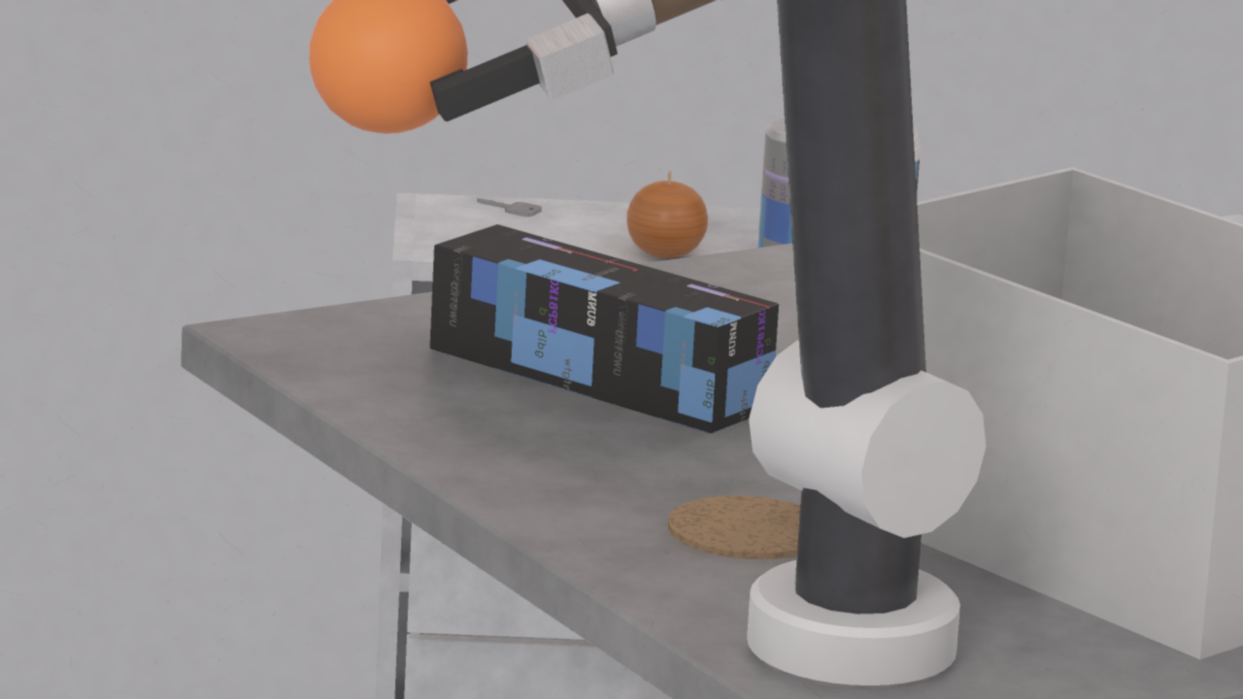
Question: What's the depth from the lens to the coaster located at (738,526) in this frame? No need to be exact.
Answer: 2.9 metres

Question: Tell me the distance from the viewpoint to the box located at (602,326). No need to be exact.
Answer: 3.0 metres

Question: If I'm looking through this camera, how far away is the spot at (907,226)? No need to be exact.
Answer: 2.6 metres

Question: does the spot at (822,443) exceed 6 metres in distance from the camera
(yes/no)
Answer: no

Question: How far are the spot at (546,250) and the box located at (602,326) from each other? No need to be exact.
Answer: 0.1 metres

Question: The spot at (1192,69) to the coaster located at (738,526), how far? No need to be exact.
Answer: 4.5 metres

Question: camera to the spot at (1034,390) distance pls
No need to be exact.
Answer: 2.8 metres

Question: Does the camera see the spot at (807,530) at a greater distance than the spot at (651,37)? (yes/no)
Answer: no

